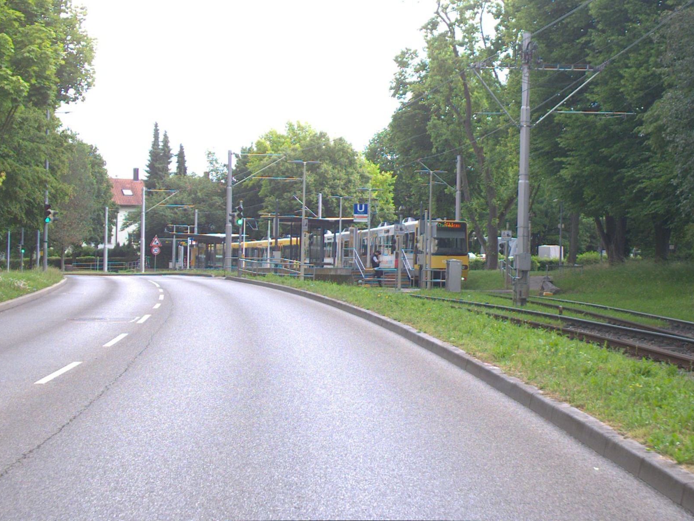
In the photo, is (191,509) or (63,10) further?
(63,10)

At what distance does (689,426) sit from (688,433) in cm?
18

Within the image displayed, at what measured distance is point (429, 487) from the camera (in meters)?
9.13

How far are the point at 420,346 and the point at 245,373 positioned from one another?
4611 mm

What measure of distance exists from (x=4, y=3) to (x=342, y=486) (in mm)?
30093

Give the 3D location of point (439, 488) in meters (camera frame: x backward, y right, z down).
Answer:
(-9.09, 0.57, 1.38)

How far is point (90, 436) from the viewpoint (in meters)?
11.5

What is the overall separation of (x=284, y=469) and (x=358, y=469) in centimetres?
50

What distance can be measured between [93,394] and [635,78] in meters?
41.7

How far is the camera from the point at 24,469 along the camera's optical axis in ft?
32.4

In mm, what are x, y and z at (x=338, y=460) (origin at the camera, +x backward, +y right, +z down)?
(-10204, -57, 1364)

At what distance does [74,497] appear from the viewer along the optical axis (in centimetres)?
882

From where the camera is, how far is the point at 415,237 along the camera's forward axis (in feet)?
206

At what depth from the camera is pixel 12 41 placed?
3410 centimetres

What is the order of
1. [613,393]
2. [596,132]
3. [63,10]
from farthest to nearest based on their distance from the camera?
1. [596,132]
2. [63,10]
3. [613,393]

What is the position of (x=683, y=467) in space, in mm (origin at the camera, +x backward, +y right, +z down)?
(-8936, 2023, 1237)

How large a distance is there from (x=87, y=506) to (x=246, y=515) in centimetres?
93

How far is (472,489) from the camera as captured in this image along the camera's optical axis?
29.8ft

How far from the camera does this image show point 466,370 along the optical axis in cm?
1717

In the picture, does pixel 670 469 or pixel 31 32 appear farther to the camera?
pixel 31 32

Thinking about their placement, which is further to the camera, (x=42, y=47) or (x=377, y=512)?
(x=42, y=47)

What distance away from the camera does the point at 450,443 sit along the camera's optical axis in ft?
36.2

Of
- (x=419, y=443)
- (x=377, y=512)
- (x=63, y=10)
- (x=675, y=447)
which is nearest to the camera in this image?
(x=377, y=512)
